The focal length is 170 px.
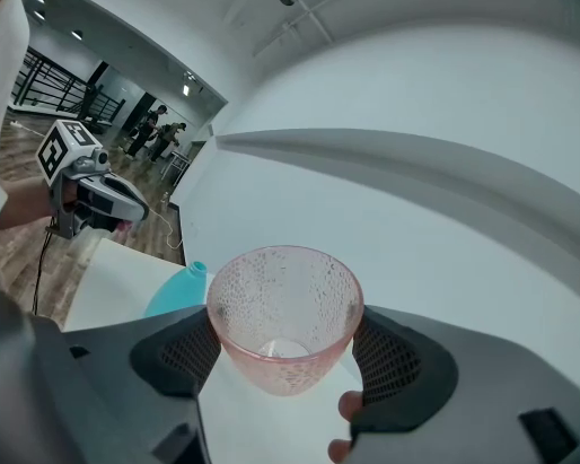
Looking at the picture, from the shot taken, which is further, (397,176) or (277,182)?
(277,182)

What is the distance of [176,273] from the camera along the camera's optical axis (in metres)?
0.22

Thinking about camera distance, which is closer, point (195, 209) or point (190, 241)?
point (190, 241)

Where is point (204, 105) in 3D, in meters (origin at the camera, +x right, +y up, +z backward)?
(-2.599, 3.848, -4.089)

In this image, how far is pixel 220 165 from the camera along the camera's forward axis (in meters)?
2.17

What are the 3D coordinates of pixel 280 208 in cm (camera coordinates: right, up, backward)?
(-5.6, 13.8, -98.0)

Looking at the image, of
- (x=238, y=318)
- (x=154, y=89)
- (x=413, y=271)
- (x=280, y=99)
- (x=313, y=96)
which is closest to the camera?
(x=238, y=318)

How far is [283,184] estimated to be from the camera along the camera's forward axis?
1053mm

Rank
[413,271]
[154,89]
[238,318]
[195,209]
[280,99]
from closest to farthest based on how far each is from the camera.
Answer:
[238,318], [413,271], [280,99], [195,209], [154,89]

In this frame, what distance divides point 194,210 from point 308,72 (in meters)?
2.12

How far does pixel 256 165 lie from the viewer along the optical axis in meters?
1.43

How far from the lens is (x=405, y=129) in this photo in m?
0.47

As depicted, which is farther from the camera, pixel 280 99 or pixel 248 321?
pixel 280 99

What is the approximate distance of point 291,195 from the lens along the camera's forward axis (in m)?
0.96

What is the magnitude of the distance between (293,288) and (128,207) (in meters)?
0.24

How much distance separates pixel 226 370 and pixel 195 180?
3.17 meters

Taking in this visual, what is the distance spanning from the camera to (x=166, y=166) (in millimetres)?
3745

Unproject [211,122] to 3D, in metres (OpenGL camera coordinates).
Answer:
(-1.441, 2.007, -2.608)

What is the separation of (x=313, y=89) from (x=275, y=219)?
3.484ft

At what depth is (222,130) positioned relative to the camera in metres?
2.49

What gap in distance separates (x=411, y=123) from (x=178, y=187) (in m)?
3.36

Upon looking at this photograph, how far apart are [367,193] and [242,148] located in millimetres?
1752

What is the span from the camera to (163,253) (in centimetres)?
155.7
